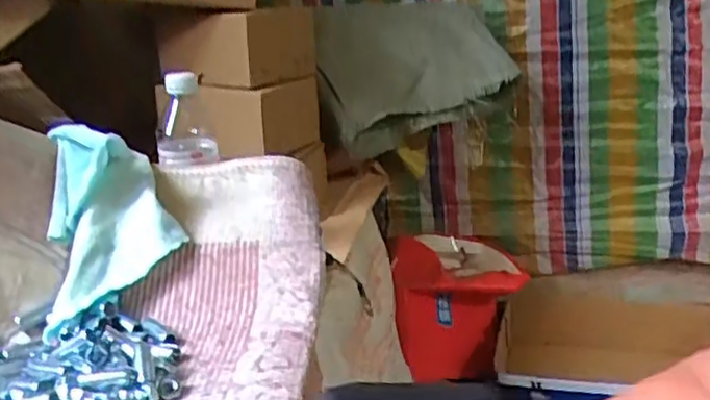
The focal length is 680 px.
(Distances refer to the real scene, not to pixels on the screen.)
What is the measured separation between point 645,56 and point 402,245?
2.025ft

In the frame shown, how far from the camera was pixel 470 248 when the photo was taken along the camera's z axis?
1.44 meters

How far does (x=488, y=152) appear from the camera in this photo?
1.35 m

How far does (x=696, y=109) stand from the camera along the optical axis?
4.368 ft

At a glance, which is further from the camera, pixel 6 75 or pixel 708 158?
pixel 708 158

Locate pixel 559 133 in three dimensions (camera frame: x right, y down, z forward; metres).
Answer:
(0.431, -0.139, 1.434)

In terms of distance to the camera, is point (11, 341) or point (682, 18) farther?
point (682, 18)

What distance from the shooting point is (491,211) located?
1531mm

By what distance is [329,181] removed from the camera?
41.64 inches

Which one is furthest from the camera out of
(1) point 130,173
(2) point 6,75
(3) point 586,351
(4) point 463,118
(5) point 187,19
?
(3) point 586,351

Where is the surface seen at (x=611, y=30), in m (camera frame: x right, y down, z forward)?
(0.514, -0.339, 1.364)

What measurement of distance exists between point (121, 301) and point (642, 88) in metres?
1.14

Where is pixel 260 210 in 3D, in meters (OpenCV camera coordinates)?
(-0.084, 0.010, 0.608)

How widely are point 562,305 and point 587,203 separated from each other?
218 mm

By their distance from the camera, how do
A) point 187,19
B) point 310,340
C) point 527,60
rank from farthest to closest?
point 527,60 > point 187,19 > point 310,340

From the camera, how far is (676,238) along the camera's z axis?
55.04 inches

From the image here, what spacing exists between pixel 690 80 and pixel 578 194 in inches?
12.25

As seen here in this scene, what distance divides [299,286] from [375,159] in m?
0.60

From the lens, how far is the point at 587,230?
141.0 centimetres

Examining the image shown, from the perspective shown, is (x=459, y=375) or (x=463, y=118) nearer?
(x=463, y=118)

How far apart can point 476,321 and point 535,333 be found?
15.6cm

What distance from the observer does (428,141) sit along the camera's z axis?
1211 mm

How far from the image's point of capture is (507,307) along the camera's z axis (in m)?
1.40
